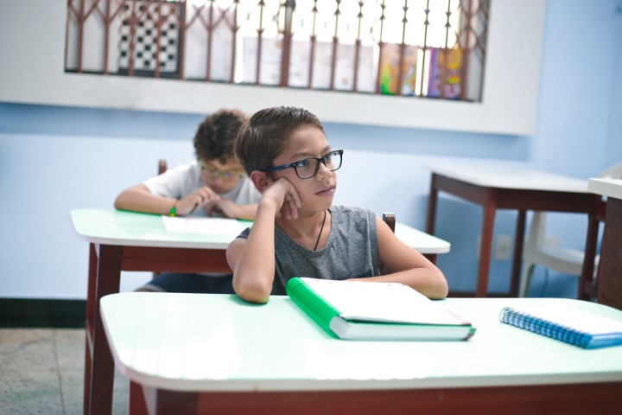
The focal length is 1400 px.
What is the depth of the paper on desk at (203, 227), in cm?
384.3
